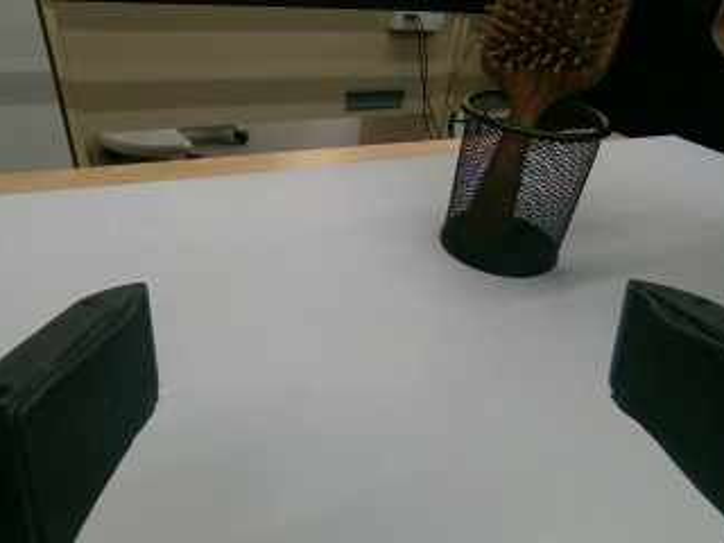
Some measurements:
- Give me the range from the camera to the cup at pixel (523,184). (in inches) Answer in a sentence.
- The cup at pixel (523,184) lies at roughly 11.7 in from the camera.
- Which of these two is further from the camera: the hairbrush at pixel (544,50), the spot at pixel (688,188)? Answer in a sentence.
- Of the hairbrush at pixel (544,50) and the spot at pixel (688,188), the one sitting further away is the spot at pixel (688,188).
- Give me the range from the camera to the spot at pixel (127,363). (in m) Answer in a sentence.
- The camera is separated from the spot at pixel (127,363) by 0.078 m.
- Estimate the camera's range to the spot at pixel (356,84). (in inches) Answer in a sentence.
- The camera sees the spot at pixel (356,84) at a depth of 60.7 in.
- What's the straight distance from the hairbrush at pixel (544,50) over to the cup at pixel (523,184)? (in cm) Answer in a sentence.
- The hairbrush at pixel (544,50) and the cup at pixel (523,184) are 8.7 cm apart.
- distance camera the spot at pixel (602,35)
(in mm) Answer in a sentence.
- Seen from the camera, the spot at pixel (602,35) lies at a depth of 301 mm.
